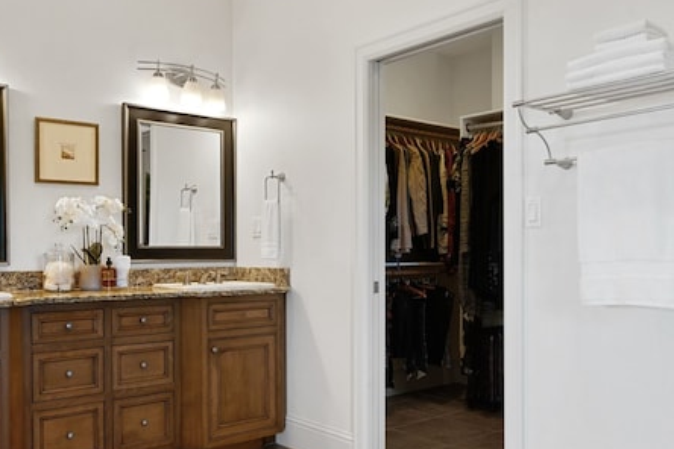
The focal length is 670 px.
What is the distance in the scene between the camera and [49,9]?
354 centimetres

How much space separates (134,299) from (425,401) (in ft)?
8.21

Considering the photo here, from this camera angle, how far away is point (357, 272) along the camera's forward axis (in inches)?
132

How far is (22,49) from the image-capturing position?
3435 millimetres

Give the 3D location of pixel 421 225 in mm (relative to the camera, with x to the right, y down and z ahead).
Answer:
(589, 8, 4771)

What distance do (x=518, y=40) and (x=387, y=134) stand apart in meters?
2.10

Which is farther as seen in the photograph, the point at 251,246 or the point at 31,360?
the point at 251,246

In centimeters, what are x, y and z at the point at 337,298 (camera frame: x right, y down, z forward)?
(0, 38, 348)

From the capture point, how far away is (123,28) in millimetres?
3819

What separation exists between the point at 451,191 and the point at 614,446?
2.83m

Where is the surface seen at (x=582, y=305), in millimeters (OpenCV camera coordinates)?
(873, 292, 2439)

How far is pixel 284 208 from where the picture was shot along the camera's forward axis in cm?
383

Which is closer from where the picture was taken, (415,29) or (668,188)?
(668,188)

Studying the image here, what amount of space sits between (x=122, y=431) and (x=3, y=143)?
1565mm

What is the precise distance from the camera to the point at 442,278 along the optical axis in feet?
17.2

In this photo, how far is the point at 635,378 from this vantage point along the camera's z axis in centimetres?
230

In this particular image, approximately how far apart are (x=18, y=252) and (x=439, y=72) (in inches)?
139

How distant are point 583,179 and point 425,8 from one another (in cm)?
120

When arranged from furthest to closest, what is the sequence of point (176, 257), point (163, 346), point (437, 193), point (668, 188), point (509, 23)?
point (437, 193) → point (176, 257) → point (163, 346) → point (509, 23) → point (668, 188)

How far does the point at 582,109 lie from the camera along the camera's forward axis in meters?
2.47

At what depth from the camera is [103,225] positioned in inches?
139

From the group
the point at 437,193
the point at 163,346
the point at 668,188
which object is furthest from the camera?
the point at 437,193
